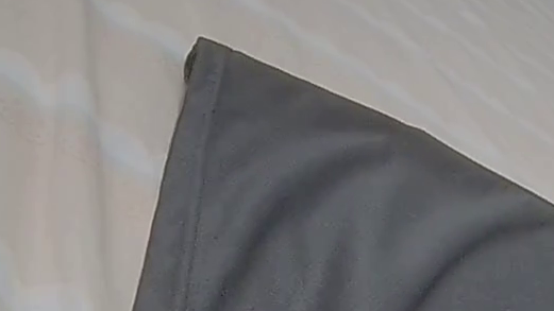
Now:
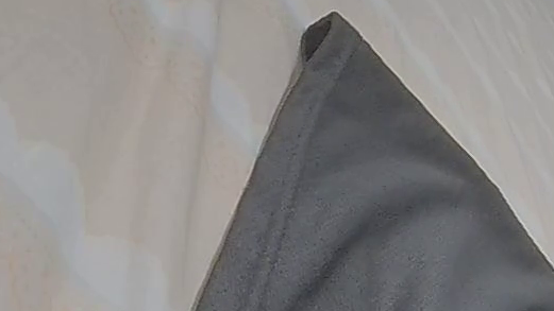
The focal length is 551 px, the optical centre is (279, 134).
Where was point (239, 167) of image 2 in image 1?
[145, 196]
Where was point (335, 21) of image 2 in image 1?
[201, 44]
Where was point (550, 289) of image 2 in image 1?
[516, 203]
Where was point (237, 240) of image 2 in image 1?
[154, 256]
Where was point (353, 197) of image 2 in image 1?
[261, 187]
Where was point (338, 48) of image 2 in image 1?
[210, 66]
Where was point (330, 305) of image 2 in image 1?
[259, 284]
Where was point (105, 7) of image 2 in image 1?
out of view
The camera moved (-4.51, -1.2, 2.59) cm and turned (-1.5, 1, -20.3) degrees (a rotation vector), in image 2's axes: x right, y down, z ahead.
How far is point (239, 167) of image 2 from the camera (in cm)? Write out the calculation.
In image 1: (145, 196)
Lens distortion: small
With the camera's turn undone = (145, 196) rotated by (1.5, -1, 20.3) degrees = (124, 130)
Disparity in x = 124 - 239 = -115 px
Pixels from centre = 124 - 279 = -155 px
Depth = (focal length · move right - pixels from centre · move ahead) / disparity = (551 · (-4.51) - (-155) · 2.59) / (-115) = (-2485.01 - (-401.45)) / (-115) = -2083.56 / (-115) = 18.1 cm
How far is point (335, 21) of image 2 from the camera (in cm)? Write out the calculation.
In image 1: (201, 44)
Lens distortion: small
With the camera's turn undone = (201, 44) rotated by (1.5, -1, 20.3) degrees = (230, 6)
Disparity in x = 230 - 335 = -105 px
Pixels from centre = 230 - 279 = -49 px
Depth = (focal length · move right - pixels from centre · move ahead) / disparity = (551 · (-4.51) - (-49) · 2.59) / (-105) = (-2485.01 - (-126.91)) / (-105) = -2358.1 / (-105) = 22.5 cm
